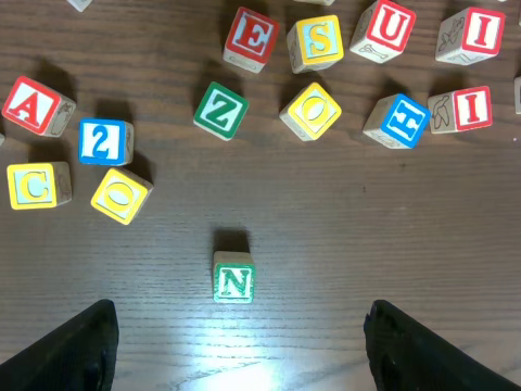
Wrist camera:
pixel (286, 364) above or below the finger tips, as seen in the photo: below
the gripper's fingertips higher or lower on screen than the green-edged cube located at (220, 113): lower
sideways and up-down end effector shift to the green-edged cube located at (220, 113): left: 0.5in, up: 0.7in
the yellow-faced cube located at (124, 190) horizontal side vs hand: left
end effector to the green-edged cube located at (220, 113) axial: 6.7in
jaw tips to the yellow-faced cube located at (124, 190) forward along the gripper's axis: 5.7in
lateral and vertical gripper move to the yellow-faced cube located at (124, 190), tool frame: left: 3.1in, down: 1.2in
